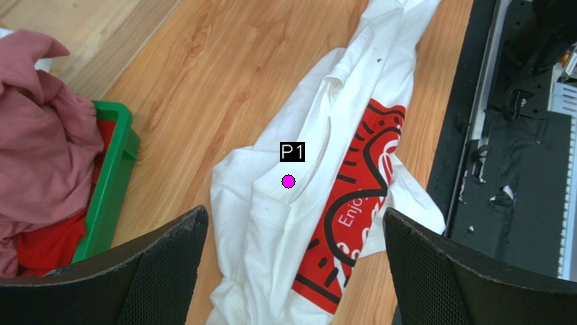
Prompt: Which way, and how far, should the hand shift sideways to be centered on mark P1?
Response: left 8 millimeters

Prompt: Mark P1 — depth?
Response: approximately 319 millimeters

